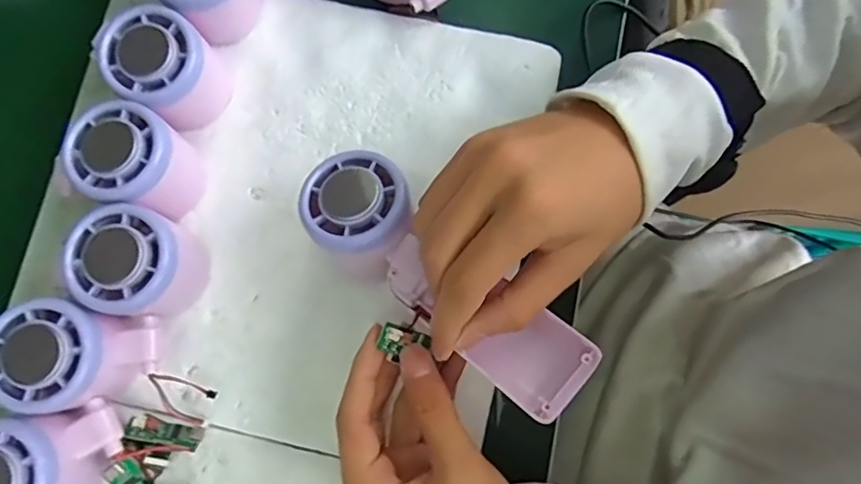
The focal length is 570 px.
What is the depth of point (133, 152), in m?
0.300
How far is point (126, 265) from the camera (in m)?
0.288
